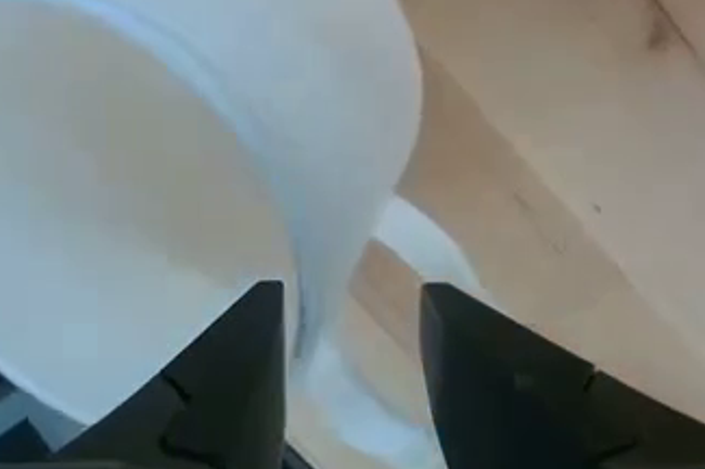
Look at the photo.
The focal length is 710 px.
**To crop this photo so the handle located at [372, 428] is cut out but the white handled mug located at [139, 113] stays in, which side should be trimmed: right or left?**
right

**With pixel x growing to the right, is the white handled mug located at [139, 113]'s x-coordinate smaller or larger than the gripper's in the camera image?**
smaller

